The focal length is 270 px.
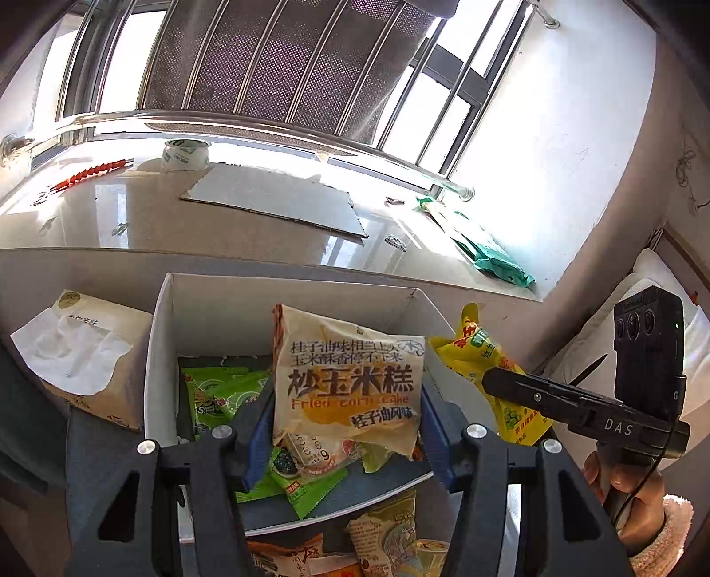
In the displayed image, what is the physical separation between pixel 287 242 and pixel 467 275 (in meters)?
0.325

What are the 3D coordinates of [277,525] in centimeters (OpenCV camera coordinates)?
(-6.0, 18.1, 16.8)

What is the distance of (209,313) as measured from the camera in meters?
0.241

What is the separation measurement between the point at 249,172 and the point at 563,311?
0.972 metres

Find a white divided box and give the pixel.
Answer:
(285, 298)

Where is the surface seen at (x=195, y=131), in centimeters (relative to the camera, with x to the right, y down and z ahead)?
(-36.2, -41.3, 46.3)

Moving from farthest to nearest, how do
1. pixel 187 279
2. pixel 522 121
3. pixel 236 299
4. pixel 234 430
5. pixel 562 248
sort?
pixel 522 121 → pixel 562 248 → pixel 236 299 → pixel 187 279 → pixel 234 430

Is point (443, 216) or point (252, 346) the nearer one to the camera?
point (252, 346)

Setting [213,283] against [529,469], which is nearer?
[529,469]

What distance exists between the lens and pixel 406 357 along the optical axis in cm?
10.3

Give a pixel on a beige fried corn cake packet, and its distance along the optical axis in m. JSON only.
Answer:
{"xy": [346, 368], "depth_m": 0.101}

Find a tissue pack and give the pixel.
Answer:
(84, 355)

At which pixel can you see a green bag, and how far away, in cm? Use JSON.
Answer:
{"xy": [483, 248], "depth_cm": 53.7}

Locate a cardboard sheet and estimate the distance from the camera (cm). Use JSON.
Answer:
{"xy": [275, 199], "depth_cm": 38.3}

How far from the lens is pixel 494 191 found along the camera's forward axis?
0.710 meters

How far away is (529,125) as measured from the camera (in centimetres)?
55.2

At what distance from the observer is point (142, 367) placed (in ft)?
0.622

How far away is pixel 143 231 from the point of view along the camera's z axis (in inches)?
8.92

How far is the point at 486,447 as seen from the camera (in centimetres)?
6.7

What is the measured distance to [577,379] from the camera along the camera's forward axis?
1.877 feet

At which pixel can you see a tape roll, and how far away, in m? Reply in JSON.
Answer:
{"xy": [184, 153], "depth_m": 0.352}

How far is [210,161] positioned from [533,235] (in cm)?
79.8

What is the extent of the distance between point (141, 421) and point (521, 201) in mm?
916
